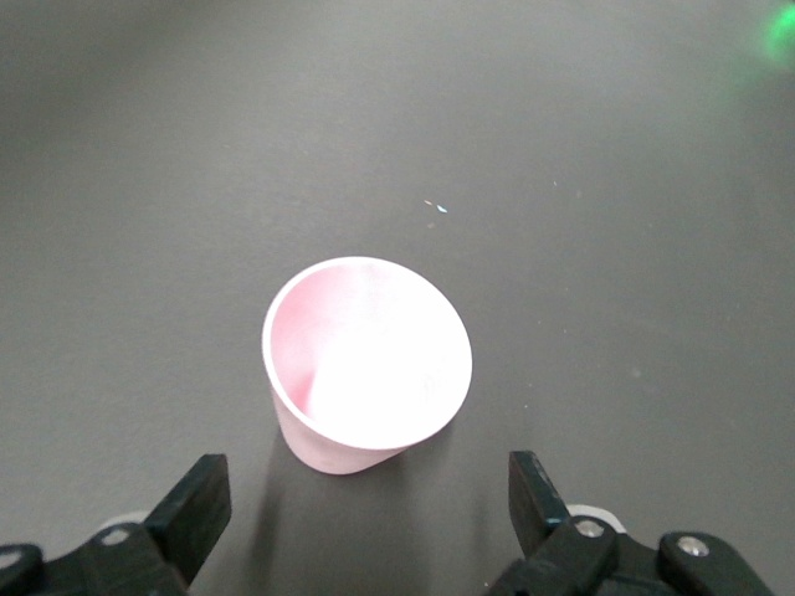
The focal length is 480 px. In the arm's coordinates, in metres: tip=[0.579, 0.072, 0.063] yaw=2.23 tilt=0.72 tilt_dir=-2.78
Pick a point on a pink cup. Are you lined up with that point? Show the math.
Pink cup: at (385, 335)
Where the gripper would land if lowered vertically: (347, 517)
Gap right in the image: about 0.009 m
Gap up in the image: about 0.072 m
Image right, in the arm's axes = (cos(yaw), sin(yaw)) = (cos(2.23), sin(2.23)) = (-0.612, 0.790)
Image up, in the arm's axes = (-sin(yaw), cos(yaw)) = (-0.790, -0.612)
Move = gap right * image right + gap up * image up = 0.009 * (-0.612, 0.790) + 0.072 * (-0.790, -0.612) = (-0.062, -0.037) m
Goal = tip + move = (0.579, 0.072) + (-0.062, -0.037) = (0.517, 0.035) m
Length of the move = sqrt((-0.062)^2 + (-0.037)^2) = 0.072 m
Lined up (within 0.02 m)? 0.072 >= 0.02, so no
